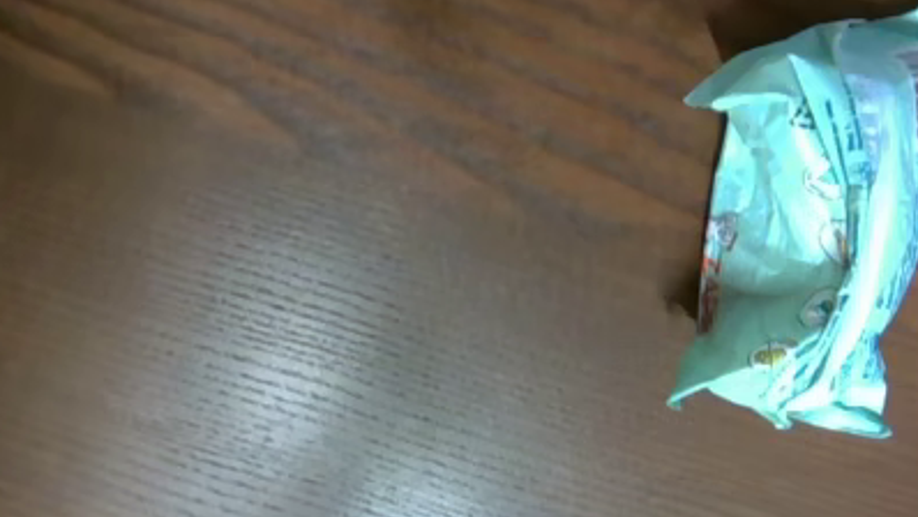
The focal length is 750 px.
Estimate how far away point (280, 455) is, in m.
0.27
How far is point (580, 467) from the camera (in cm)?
26.0
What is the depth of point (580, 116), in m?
0.23
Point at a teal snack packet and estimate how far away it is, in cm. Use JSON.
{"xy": [838, 98], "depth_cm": 18.2}
